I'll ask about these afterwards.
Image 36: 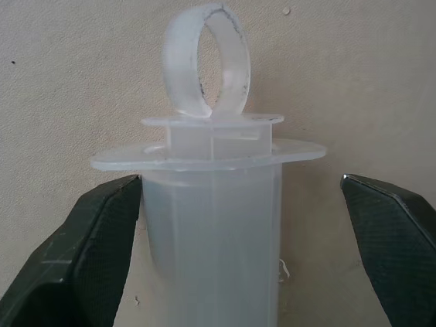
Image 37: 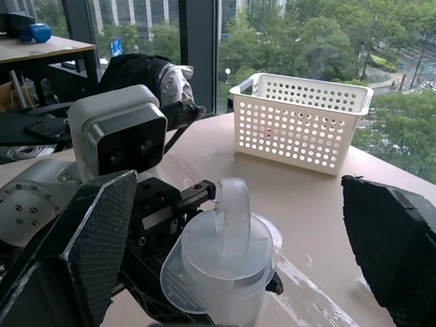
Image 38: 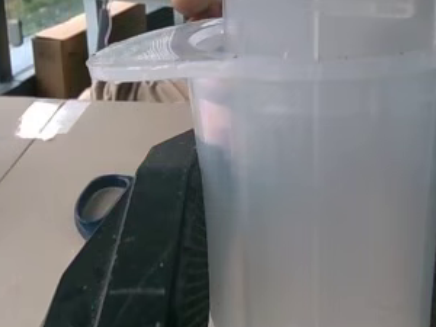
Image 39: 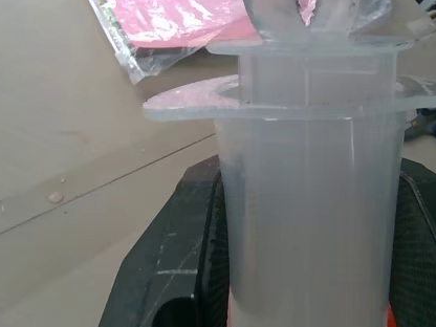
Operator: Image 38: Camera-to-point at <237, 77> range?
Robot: 7.3 cm.
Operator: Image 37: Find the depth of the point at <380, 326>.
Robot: 33.4 cm.
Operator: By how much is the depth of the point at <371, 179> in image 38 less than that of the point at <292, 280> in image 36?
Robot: 3.2 cm.
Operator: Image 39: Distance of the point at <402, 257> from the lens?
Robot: 7.4 cm.
